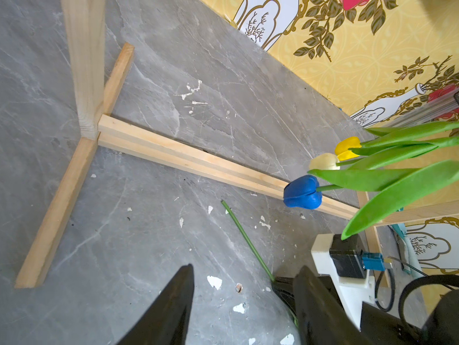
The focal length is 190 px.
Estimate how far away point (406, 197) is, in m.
0.155
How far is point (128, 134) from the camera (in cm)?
19.8
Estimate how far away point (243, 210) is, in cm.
30.1
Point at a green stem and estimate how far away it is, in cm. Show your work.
Location: (223, 201)
Edge pixels: (222, 200), (274, 281)
Size in pixels = sqrt((274 - 222)^2 + (281 - 200)^2) = 96 px
Actual size ≈ 13.7 cm
Distance = focal length * actual size / size in pixels = 190 * 13.7 / 96 = 27.1 cm
